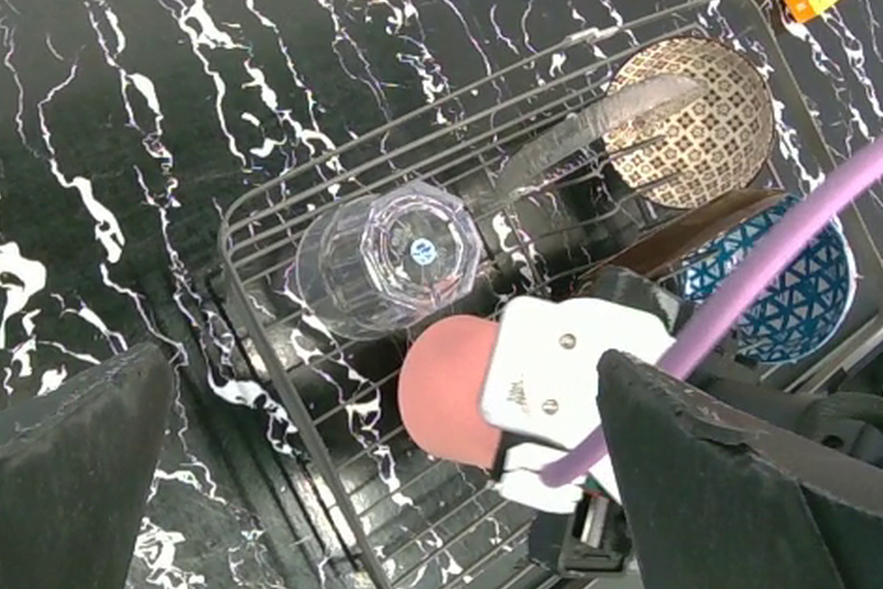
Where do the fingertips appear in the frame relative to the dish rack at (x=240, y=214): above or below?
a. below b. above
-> a
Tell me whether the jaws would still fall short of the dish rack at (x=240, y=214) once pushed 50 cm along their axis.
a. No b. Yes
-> a
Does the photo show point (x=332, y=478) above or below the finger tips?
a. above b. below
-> b
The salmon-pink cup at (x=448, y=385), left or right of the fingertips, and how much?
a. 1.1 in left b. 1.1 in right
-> b
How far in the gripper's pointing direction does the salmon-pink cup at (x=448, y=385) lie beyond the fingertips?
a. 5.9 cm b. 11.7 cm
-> b
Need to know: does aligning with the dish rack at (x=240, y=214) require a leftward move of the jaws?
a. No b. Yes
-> b
